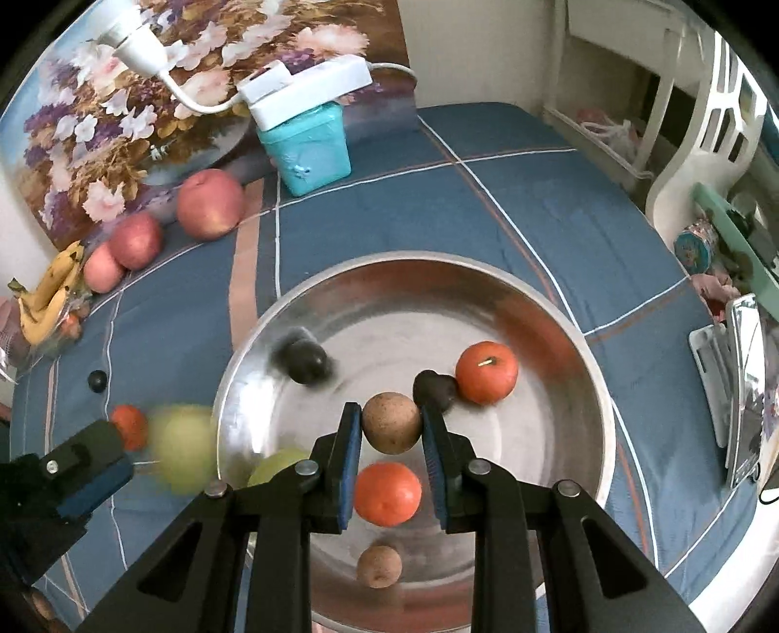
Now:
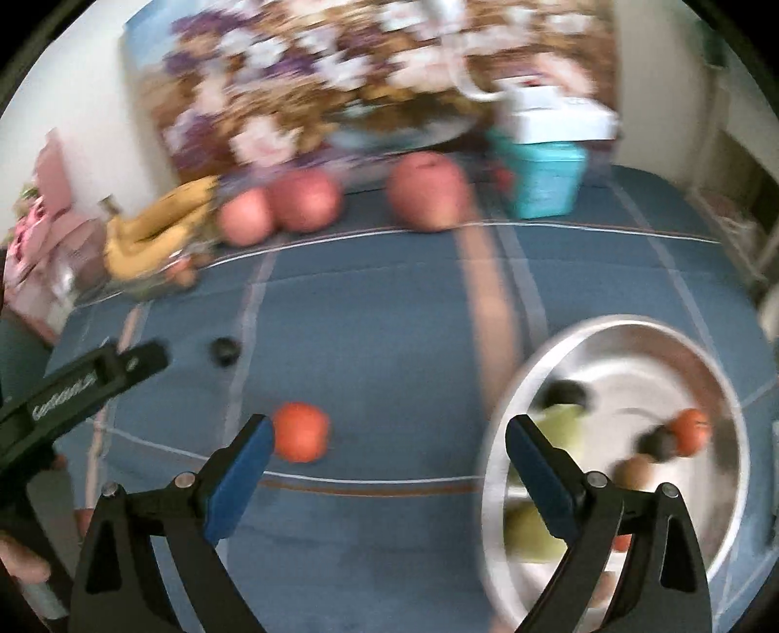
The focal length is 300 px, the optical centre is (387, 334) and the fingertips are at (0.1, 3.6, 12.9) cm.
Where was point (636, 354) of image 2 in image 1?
[397, 296]
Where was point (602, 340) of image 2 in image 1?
[332, 294]
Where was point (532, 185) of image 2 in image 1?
[291, 162]
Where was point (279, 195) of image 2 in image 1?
[114, 245]
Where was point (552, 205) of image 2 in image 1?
[322, 173]
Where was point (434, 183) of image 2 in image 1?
[201, 198]
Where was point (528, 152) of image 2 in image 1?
[275, 135]
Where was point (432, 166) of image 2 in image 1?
[201, 183]
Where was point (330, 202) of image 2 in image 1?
[148, 239]
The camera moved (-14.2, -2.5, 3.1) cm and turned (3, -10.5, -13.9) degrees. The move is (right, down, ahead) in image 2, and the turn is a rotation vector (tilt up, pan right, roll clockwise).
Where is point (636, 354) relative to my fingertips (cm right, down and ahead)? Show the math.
Same point in image 1: (397, 296)
Lens distortion: too large to triangulate
Estimated depth ≈ 16.5 cm
Right of the camera ≈ 18.4 cm
Down from the camera ≈ 1.4 cm
Offset = (right, down, depth) − fingertips = (18.4, 1.4, 16.5) − (0.1, 3.6, 12.9) = (18.3, -2.2, 3.6) cm
Between the fingers? no
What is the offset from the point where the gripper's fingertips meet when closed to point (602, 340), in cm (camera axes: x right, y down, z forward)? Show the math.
Same point in image 1: (332, 294)
Lens distortion: too large to triangulate
Estimated depth ≈ 16.5 cm
Right of the camera ≈ 14.5 cm
Down from the camera ≈ 0.4 cm
Offset = (right, down, depth) − fingertips = (14.5, 0.4, 16.5) − (0.1, 3.6, 12.9) = (14.4, -3.2, 3.6) cm
Between the fingers? no
